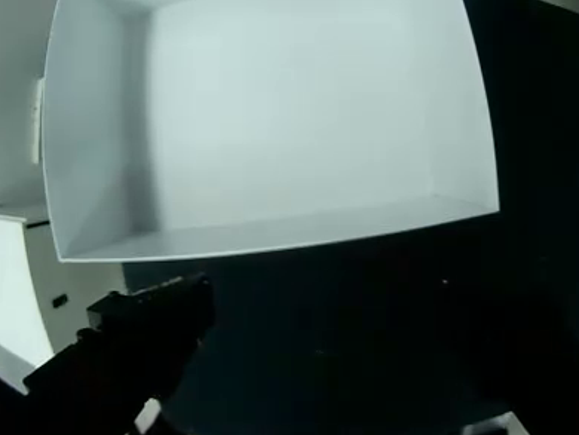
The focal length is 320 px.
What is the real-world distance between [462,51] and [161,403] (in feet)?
1.985

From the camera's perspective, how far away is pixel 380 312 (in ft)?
1.177

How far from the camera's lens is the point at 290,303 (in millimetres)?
367

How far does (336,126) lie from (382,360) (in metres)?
0.298

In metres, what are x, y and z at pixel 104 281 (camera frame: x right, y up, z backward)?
(-0.338, -0.127, -0.496)

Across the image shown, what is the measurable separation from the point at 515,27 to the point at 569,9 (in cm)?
15.5

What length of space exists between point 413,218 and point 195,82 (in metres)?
0.280

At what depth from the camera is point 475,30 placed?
11.45 inches

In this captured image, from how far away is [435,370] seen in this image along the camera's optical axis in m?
0.366

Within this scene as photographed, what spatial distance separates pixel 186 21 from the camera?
319 millimetres

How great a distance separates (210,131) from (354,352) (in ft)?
1.051

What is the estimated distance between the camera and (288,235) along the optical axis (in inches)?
10.40

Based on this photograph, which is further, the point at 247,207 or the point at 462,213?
the point at 247,207

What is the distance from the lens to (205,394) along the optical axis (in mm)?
407

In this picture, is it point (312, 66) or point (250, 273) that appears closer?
point (312, 66)

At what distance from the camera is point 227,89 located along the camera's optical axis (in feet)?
1.081

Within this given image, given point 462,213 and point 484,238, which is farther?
point 484,238

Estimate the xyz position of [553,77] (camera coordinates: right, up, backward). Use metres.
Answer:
(0.362, 0.180, -0.286)

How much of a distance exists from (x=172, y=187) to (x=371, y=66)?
0.884ft

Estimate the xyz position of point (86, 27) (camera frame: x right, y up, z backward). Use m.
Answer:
(-0.241, 0.200, -0.253)

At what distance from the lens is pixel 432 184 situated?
32.4 cm
